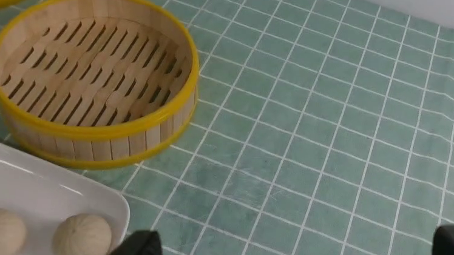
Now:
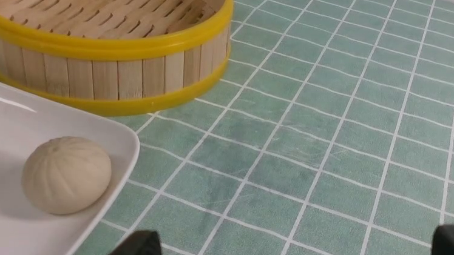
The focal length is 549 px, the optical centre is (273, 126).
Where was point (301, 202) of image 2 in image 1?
[245, 241]
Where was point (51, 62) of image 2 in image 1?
[61, 142]
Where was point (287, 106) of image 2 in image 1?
[241, 148]
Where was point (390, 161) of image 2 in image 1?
[314, 198]
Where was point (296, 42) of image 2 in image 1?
[253, 74]
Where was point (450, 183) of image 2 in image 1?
[354, 216]
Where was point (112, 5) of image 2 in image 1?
[100, 56]
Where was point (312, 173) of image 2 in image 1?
[255, 214]
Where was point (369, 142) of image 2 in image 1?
[301, 180]
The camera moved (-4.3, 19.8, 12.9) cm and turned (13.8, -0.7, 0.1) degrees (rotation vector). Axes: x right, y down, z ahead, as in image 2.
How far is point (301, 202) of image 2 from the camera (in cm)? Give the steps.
Same point in image 1: (245, 241)
Lens distortion: small
Corrected for the turn = (245, 241) rotated by (-13.8, 0.7, -0.1) degrees = (250, 389)
Shift in y = 389 - 202 = 187 px
Pixels from centre = 389 - 126 = 263 px
Depth = (focal length · move down - pixels from centre · move ahead) / shift = (549 · 19.8 - 263 · 12.9) / 187 = (10870.2 - 3392.7) / 187 = 7477.5 / 187 = 40.0 cm
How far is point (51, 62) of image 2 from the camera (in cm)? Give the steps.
Same point in image 1: (61, 142)
Lens distortion: small
Corrected for the turn = (61, 142) rotated by (-13.8, 0.7, -0.1) degrees = (61, 278)
Shift in y = 278 - 62 = 216 px
Pixels from centre = 278 - 126 = 152 px
Depth = (focal length · move down - pixels from centre · move ahead) / shift = (549 · 19.8 - 152 · 12.9) / 216 = (10870.2 - 1960.8) / 216 = 8909.4 / 216 = 41.2 cm
